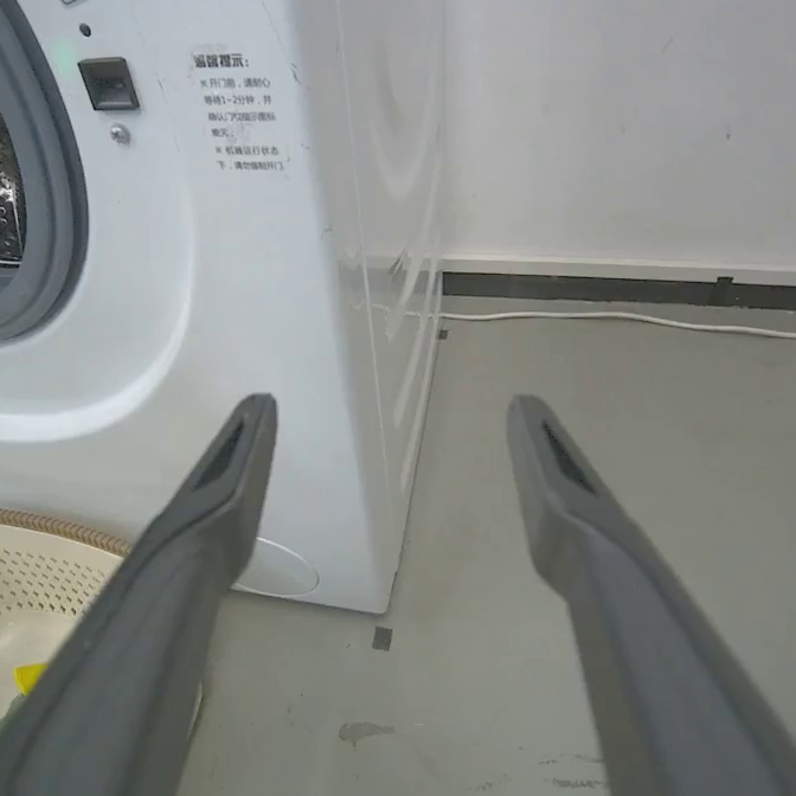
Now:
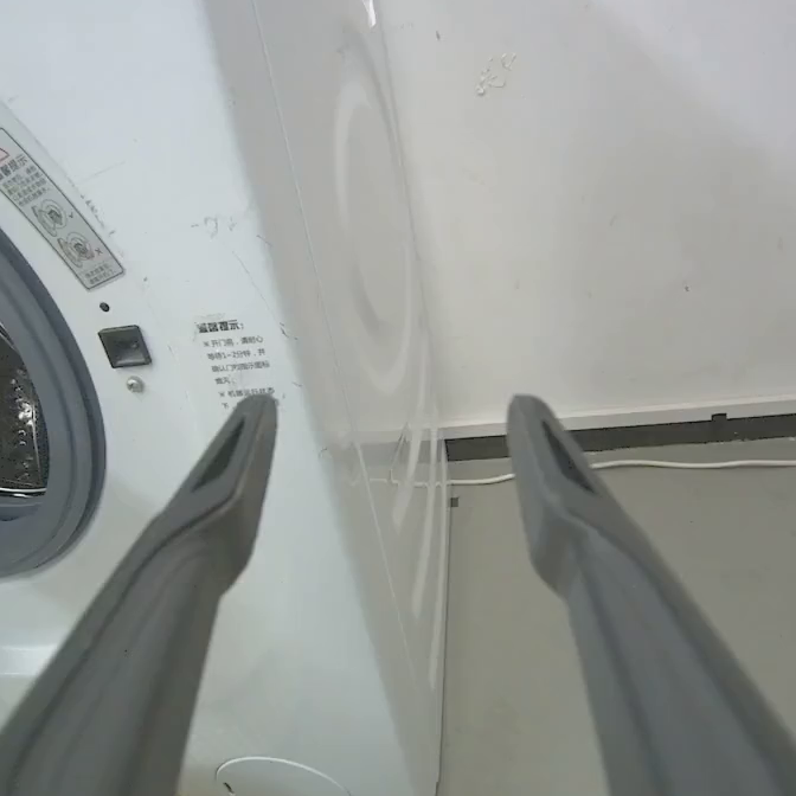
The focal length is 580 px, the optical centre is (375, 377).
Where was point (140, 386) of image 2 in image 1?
[125, 137]
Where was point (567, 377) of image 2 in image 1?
[577, 219]
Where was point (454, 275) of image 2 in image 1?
[480, 87]
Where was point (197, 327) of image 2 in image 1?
[193, 60]
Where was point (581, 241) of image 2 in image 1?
[627, 63]
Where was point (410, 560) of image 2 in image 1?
[397, 375]
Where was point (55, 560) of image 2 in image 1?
[36, 330]
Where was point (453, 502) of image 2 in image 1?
[441, 335]
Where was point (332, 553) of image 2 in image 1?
[323, 345]
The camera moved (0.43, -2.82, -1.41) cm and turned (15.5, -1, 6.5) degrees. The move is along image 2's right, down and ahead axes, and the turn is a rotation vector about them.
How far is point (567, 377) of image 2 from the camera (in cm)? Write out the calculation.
Same point in image 1: (577, 219)
Lens distortion: small
Without the rotation = (577, 219) rotated by (-15.5, 1, -6.5) degrees = (570, 357)
Disparity in y = 357 - 377 = -20 px
Pixels from centre = 357 - 377 = -20 px
Depth = (focal length · move down - pixels from centre · move ahead) / disparity = (580 · (-2.82) - (-20) · (-1.41)) / (-20) = (-1635.6 - 28.2) / (-20) = -1663.8 / (-20) = 83.2 cm
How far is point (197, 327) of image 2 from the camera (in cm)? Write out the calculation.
Same point in image 1: (193, 60)
Lens distortion: small
Without the rotation = (193, 60) rotated by (-15.5, 1, -6.5) degrees = (198, 261)
Disparity in y = 261 - 327 = -66 px
Pixels from centre = 261 - 377 = -116 px
Depth = (focal length · move down - pixels from centre · move ahead) / disparity = (580 · (-2.82) - (-116) · (-1.41)) / (-66) = (-1635.6 - 163.56) / (-66) = -1799.16 / (-66) = 27.3 cm
